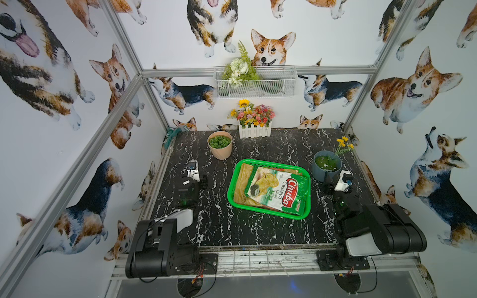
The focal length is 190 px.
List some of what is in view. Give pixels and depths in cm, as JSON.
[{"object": "teal grey cloth", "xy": [175, 139], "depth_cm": 121.2}, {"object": "white flower fern bouquet", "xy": [240, 70], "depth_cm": 79.9}, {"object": "pink pot with green plant", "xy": [220, 143], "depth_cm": 101.9}]
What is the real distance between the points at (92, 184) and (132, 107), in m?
0.397
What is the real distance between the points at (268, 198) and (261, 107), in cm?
53.3
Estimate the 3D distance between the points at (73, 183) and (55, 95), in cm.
25.4
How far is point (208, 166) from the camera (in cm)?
106.5
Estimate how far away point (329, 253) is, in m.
0.770
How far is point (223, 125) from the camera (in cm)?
125.0
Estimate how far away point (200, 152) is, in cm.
113.9
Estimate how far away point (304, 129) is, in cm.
125.4
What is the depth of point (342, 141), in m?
0.937
